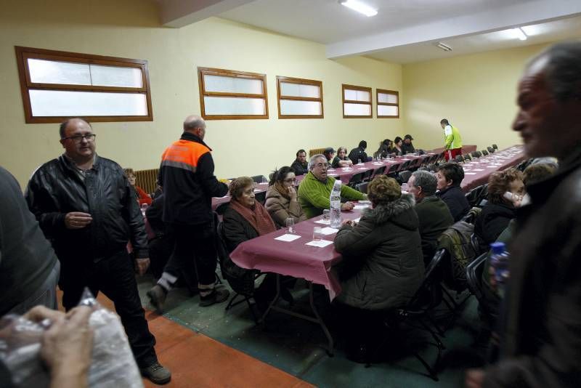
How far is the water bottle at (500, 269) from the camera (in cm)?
102.1
